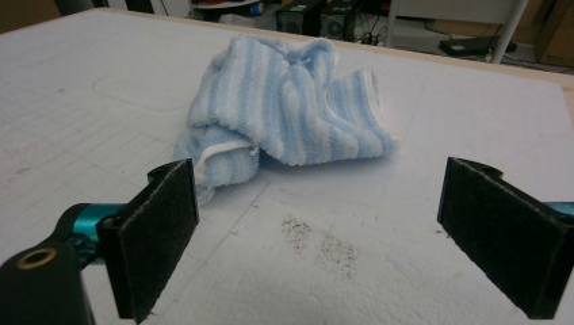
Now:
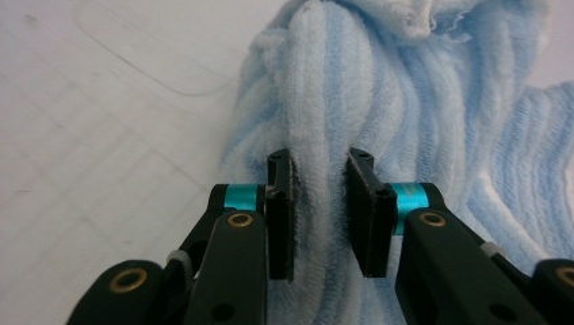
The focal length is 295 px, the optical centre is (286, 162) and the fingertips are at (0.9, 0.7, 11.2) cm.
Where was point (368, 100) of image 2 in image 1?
[265, 79]
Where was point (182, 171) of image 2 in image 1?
[159, 139]
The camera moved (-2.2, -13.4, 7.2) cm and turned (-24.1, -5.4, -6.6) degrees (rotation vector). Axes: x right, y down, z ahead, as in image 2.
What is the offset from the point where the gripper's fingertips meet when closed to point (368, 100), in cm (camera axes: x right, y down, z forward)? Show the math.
Same point in image 1: (265, 79)
Lens distortion: small
Without the rotation = (265, 79) rotated by (24.1, 5.4, 6.6) degrees = (312, -84)
Shift in y = -84 − 100 = -184 px
Pixels from centre = -84 − 162 = -246 px
Depth = (focal length × move down − pixels from centre × move ahead) ÷ shift = (295 × (-13.4) − (-246) × 7.2) ÷ (-184) = (-3953 − (-1771.2)) ÷ (-184) = -2181.8 ÷ (-184) = 11.9 cm
Right of the camera = (x − centre x) × depth ÷ focal length = (368 − 286) × 11.9 ÷ 295 = 3.3 cm
Down from the camera = (y − centre y) × depth ÷ focal length = (100 − 162) × 11.9 ÷ 295 = -2.5 cm
From the fingertips = (right, down, depth) − fingertips = (3.3, -2.5, 11.9) − (0.9, 0.7, 11.2) = (2.4, -3.2, 0.7) cm
Between the fingers? no
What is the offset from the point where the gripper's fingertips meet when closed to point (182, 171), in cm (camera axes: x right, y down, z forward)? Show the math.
Same point in image 1: (159, 139)
Lens distortion: small
Without the rotation = (159, 139) rotated by (24.1, 5.4, 6.6) degrees = (187, -10)
Shift in y = -10 − 171 = -181 px
Pixels from centre = -10 − 162 = -172 px
Depth = (focal length × move down − pixels from centre × move ahead) ÷ shift = (295 × (-13.4) − (-172) × 7.2) ÷ (-181) = (-3953 − (-1238.4)) ÷ (-181) = -2714.6 ÷ (-181) = 15.0 cm
Right of the camera = (x − centre x) × depth ÷ focal length = (182 − 286) × 15.0 ÷ 295 = -5.3 cm
Down from the camera = (y − centre y) × depth ÷ focal length = (171 − 162) × 15.0 ÷ 295 = 0.5 cm
From the fingertips = (right, down, depth) − fingertips = (-5.3, 0.5, 15.0) − (0.9, 0.7, 11.2) = (-6.2, -0.2, 3.8) cm
Between the fingers? no
